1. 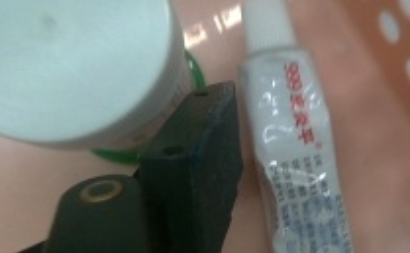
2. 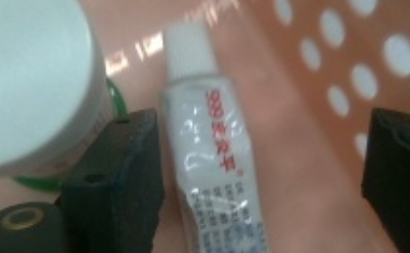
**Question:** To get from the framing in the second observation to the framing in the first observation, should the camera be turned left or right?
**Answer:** left

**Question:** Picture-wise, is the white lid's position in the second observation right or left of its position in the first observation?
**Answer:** left

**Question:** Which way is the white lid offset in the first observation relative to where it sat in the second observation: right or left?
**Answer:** right

